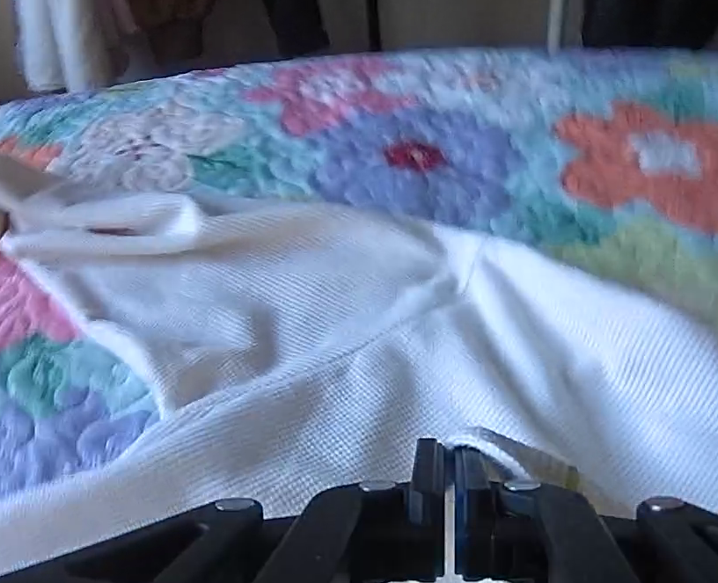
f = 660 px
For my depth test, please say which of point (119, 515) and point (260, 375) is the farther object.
point (260, 375)
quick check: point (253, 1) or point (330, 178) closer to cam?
point (330, 178)
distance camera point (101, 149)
20 in
